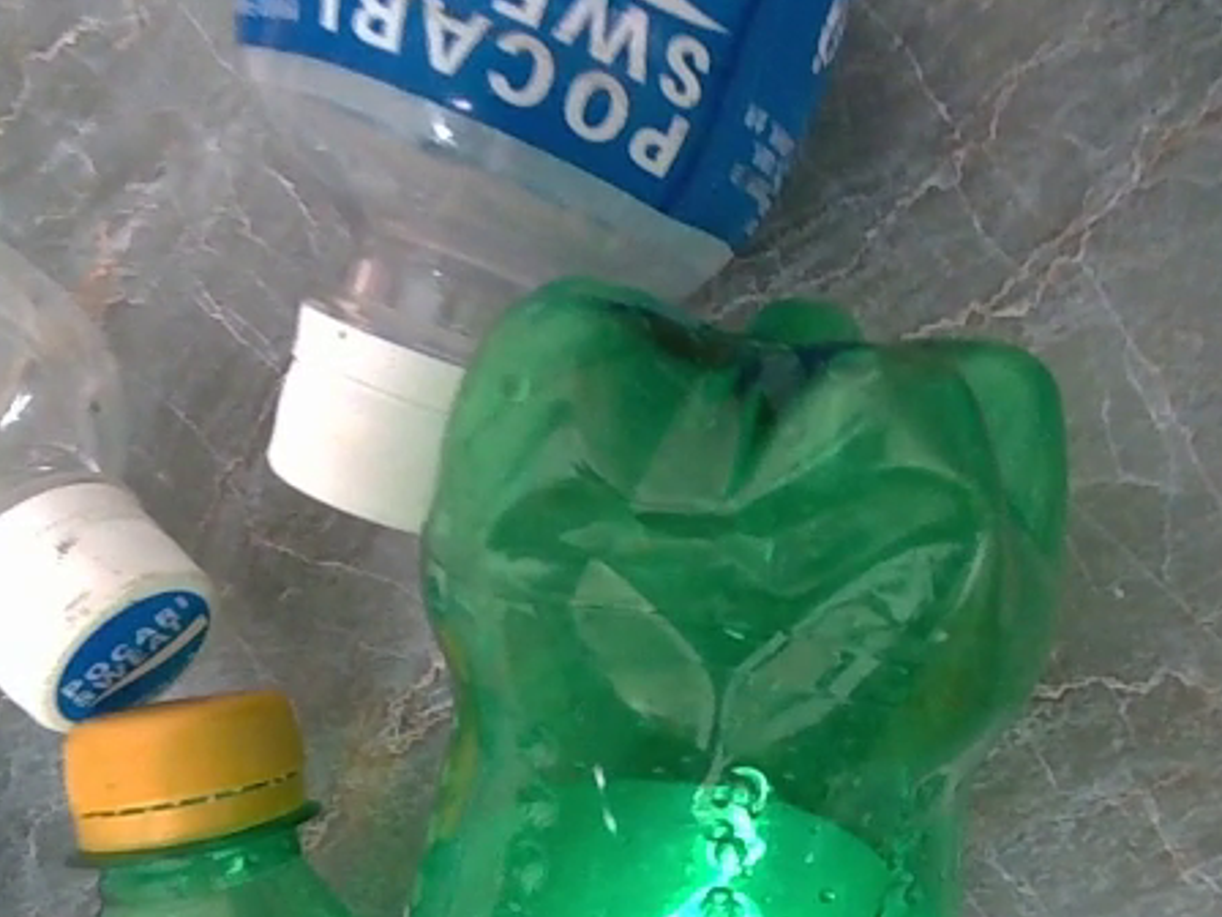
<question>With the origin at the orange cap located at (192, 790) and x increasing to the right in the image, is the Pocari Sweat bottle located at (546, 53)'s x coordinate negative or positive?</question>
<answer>positive</answer>
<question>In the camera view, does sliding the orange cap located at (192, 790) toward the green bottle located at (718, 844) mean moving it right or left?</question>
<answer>right</answer>
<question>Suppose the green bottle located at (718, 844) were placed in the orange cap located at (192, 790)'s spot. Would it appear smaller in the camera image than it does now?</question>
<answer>yes</answer>
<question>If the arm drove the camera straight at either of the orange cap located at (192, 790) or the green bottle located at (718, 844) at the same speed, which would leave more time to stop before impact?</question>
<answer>the orange cap</answer>
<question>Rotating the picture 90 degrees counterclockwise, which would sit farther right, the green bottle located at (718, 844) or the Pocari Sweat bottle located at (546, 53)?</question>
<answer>the green bottle</answer>
